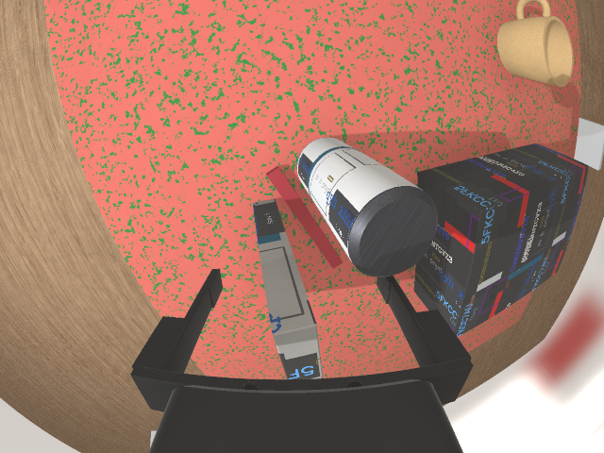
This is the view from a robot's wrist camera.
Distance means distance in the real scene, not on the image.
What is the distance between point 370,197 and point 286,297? roughly 6.5 cm
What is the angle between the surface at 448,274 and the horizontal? roughly 90 deg
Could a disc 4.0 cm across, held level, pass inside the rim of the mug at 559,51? yes
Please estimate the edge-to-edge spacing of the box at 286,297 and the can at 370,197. roughly 2.8 cm
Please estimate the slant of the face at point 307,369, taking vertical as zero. roughly 90 deg
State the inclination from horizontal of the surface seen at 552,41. roughly 86 deg
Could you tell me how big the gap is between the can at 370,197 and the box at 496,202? roughly 7.7 cm
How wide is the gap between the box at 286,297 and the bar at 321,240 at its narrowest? roughly 0.7 cm
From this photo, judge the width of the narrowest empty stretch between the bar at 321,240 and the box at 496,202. roughly 9.8 cm
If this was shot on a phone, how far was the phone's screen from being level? roughly 31 deg
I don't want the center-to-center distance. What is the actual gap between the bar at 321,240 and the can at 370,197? roughly 0.9 cm
